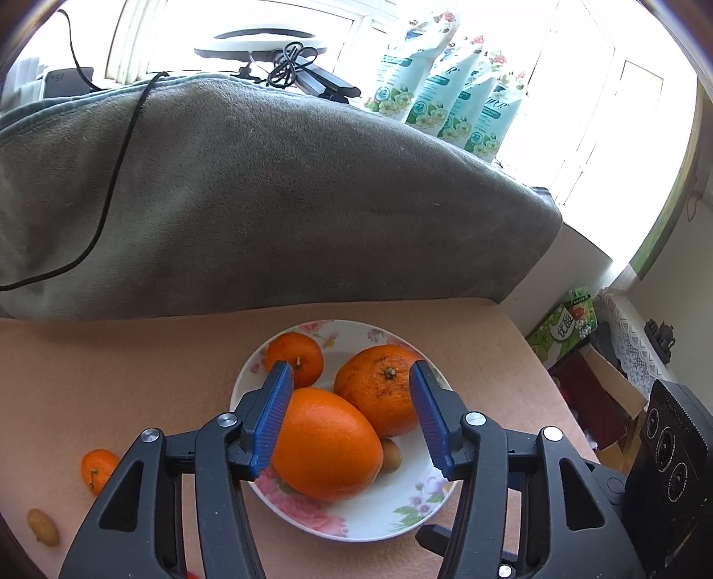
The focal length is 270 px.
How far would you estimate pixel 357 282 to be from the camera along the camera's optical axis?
10.32 inches

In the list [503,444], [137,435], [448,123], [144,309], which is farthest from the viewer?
[448,123]

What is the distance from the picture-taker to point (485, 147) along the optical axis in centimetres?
38.7

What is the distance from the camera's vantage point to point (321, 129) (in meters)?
0.145

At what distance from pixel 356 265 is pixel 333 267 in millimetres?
21

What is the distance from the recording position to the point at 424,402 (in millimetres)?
95

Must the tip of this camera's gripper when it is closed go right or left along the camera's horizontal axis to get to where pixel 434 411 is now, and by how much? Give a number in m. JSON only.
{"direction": "right", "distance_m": 0.028}

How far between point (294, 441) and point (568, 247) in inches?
22.07

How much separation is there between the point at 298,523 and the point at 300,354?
0.379 feet

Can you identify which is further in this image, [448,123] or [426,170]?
[448,123]

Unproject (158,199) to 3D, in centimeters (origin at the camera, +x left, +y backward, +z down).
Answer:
(11.7, -12.9, -5.9)

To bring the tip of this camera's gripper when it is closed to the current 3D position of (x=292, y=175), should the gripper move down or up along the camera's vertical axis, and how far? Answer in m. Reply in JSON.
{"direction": "up", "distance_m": 0.108}

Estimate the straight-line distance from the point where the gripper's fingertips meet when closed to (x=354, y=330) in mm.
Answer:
110

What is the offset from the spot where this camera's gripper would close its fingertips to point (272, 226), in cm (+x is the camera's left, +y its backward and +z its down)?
(5.2, -4.1, -8.1)

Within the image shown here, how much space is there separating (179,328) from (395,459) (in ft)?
0.656

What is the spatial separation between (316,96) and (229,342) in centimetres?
20.4

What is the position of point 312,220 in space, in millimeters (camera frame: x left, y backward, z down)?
(27, -184, -53)

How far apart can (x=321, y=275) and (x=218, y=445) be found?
0.182 meters

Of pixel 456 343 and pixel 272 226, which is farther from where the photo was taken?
pixel 456 343

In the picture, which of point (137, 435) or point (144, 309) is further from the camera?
point (144, 309)

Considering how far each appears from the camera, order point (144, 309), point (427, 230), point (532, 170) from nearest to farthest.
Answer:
point (144, 309) < point (427, 230) < point (532, 170)

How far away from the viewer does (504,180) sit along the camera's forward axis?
23.4 centimetres

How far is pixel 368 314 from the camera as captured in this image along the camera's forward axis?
0.285 meters

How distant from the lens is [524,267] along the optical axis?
35.3 cm

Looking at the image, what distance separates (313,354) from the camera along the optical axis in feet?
0.627

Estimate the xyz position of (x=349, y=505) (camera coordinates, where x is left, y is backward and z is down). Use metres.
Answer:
(0.001, -0.141, 0.138)

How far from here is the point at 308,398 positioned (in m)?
0.145
